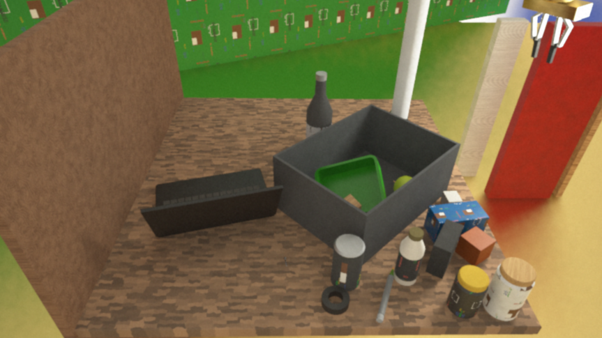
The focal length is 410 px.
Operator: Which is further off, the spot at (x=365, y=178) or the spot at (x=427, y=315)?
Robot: spot at (x=365, y=178)
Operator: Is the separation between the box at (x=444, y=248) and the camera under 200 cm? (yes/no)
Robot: yes
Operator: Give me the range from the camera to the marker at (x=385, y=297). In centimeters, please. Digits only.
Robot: 88.0
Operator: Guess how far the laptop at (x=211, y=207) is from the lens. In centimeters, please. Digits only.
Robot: 92.6
